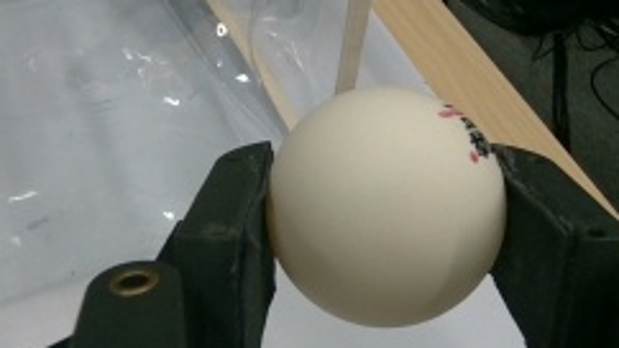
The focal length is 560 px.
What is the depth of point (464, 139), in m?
0.085
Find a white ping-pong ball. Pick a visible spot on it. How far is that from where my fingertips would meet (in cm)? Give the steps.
Where the fingertips would meet: pixel (378, 187), depth ≈ 11.2 cm
White ping-pong ball: pixel (384, 200), depth ≈ 8.0 cm
Ahead = object depth − fingertip depth = 8.0 − 11.2 = -3.2 cm
Right of the fingertips ≈ -0.2 cm
Down from the fingertips ≈ 0.0 cm
Total distance = √(ahead² + right² + down²) = √((-3.2)² + (-0.2)² + 0.0²) = 3.2 cm
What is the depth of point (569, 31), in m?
1.631
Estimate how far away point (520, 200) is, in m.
0.084
